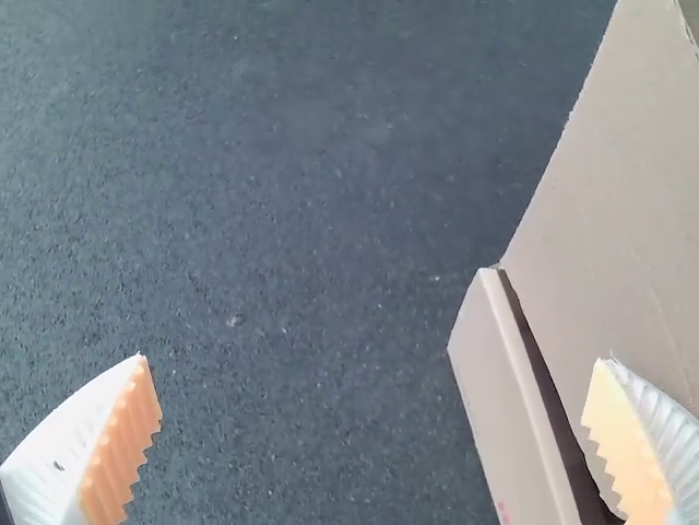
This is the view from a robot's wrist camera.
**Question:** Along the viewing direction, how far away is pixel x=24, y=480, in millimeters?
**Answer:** 81 mm.

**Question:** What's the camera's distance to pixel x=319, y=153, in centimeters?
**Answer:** 28.8 cm.

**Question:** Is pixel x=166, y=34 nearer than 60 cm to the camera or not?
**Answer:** Yep.

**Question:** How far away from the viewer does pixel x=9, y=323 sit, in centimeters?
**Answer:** 25.2 cm.

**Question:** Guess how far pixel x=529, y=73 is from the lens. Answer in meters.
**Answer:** 0.312 m.

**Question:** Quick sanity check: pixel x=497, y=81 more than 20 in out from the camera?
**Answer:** Nope.

